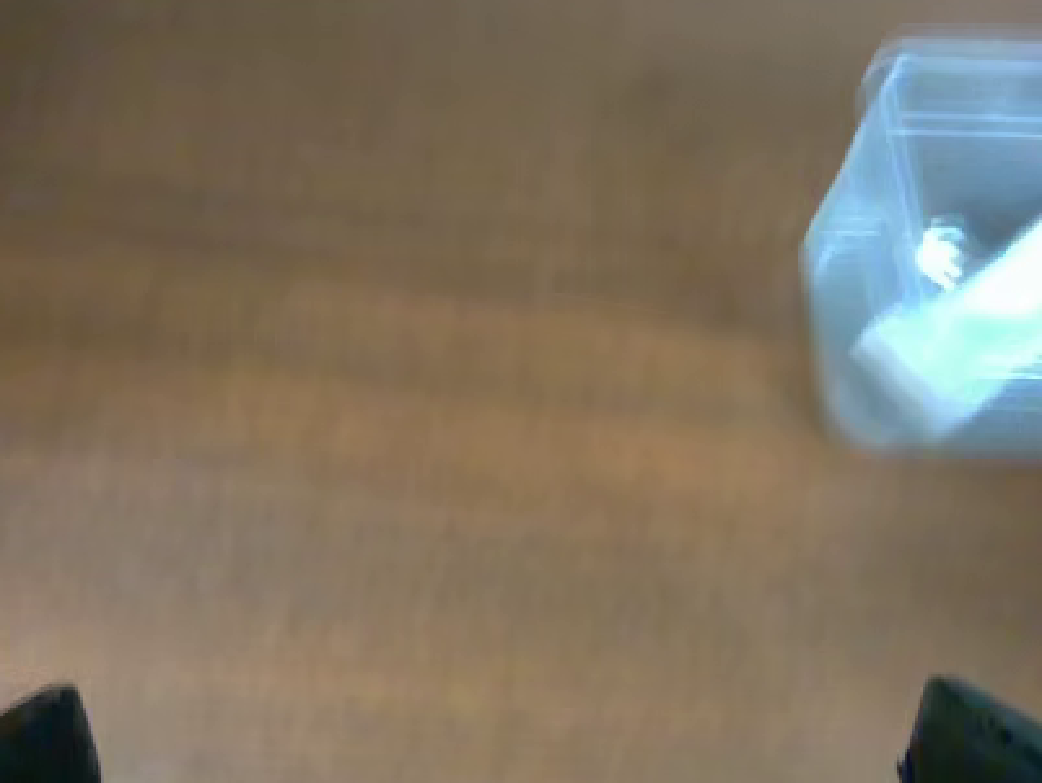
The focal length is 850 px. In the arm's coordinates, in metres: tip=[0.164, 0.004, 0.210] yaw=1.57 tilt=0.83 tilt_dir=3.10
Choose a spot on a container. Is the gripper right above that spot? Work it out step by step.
Container: pixel (1012, 125)
Where the gripper would land: (476, 751)
Offset right in the image: about 0.216 m
Offset up in the image: about 0.244 m
Image right, in the arm's axes = (cos(yaw), sin(yaw)) = (cos(1.57), sin(1.57)) = (0.001, 1.000)
Image up, in the arm's axes = (-sin(yaw), cos(yaw)) = (-1.000, 0.001)
Move = offset right * image right + offset up * image up = 0.216 * (0.001, 1.000) + 0.244 * (-1.000, 0.001) = (-0.244, 0.216) m
New position = tip + move = (0.164, 0.004) + (-0.244, 0.216) = (-0.080, 0.220) m
Length of the move = sqrt((-0.244)^2 + 0.216^2) = 0.326 m
Lined up (within 0.02 m)? 0.326 >= 0.02, so no
